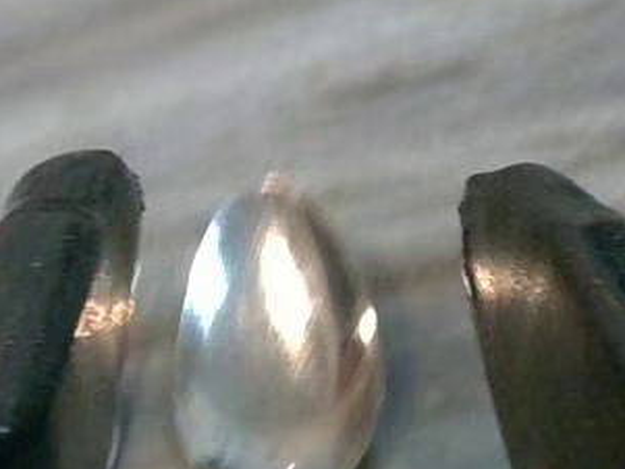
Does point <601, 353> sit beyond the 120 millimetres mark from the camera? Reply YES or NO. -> NO
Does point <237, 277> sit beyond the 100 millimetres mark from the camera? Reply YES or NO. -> YES
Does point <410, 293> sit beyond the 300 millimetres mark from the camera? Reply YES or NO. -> NO
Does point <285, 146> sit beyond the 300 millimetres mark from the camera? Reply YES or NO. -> NO
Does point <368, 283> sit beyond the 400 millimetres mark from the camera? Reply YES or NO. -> NO
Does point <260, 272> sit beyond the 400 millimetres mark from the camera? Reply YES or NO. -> NO
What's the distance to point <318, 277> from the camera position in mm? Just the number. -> 156
